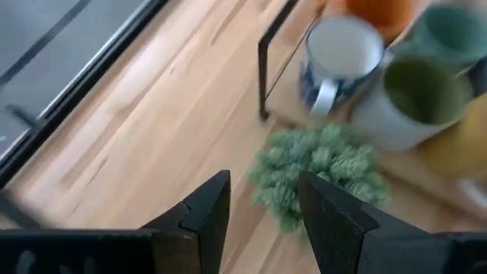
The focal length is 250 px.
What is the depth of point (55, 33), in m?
1.712
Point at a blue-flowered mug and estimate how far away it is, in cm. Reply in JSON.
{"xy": [344, 40], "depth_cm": 28.8}
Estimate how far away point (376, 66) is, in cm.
26.3
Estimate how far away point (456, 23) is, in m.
0.309
